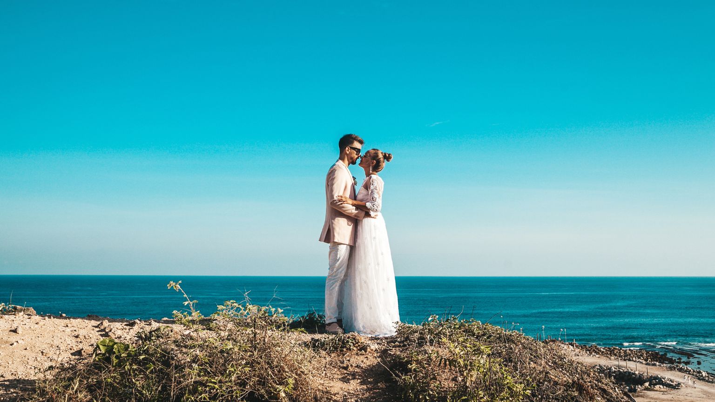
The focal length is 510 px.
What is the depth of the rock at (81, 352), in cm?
646.7
